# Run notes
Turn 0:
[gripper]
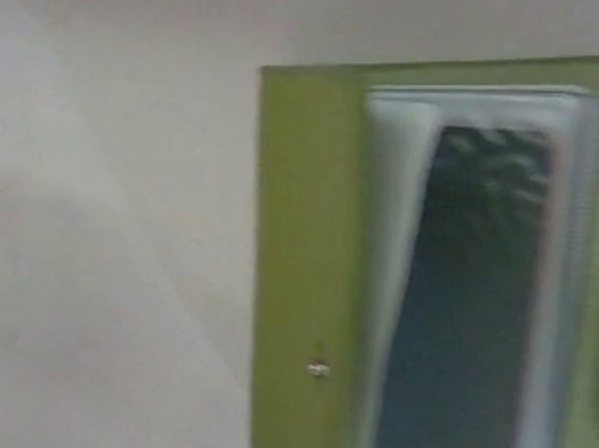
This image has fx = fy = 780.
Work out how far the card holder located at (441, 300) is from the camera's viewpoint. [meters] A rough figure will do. 0.18 m
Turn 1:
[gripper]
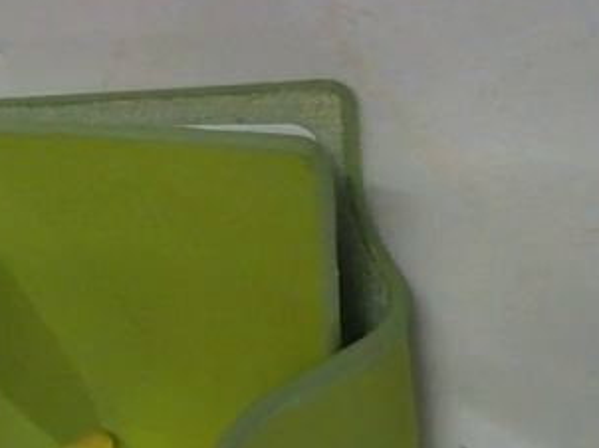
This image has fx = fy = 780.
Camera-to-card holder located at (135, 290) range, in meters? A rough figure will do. 0.11 m
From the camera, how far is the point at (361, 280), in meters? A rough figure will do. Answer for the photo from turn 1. 0.11 m
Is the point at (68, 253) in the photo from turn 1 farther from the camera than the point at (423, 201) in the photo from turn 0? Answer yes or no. no
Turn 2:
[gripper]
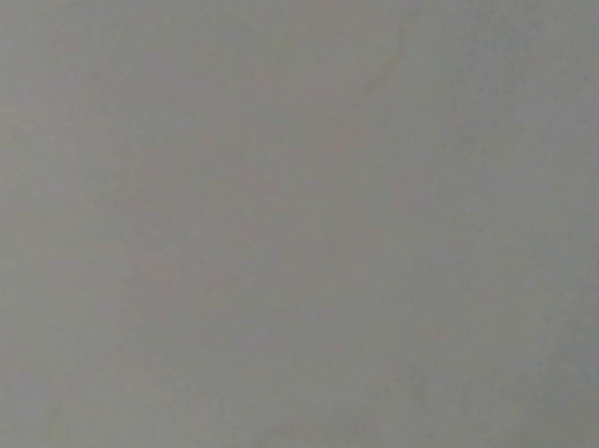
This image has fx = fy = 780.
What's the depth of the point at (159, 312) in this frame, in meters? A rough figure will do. 0.21 m
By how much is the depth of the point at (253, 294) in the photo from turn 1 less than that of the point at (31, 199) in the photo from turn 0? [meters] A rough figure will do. 0.16 m
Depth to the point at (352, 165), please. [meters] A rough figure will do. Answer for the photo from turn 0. 0.18 m
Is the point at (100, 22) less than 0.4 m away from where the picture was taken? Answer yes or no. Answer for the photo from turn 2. yes
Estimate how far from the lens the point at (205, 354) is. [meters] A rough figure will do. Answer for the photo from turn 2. 0.20 m
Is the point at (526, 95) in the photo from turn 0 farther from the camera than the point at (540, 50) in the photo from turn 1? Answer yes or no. yes
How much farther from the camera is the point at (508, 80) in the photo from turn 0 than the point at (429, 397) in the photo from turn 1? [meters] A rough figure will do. 0.06 m
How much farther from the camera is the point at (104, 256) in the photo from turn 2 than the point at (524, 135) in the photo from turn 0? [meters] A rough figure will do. 0.05 m
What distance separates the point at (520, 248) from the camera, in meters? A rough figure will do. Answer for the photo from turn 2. 0.22 m
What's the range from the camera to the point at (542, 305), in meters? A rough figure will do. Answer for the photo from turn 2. 0.21 m
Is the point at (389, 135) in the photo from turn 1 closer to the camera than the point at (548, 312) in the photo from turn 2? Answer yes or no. yes
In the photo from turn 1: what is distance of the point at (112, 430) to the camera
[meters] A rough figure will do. 0.12 m
